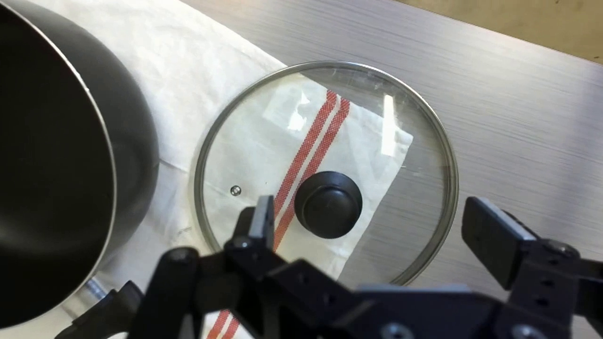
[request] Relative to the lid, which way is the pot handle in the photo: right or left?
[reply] left
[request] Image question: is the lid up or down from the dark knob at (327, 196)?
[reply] up
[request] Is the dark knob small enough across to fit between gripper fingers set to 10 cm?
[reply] yes
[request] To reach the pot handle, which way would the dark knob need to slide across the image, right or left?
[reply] left
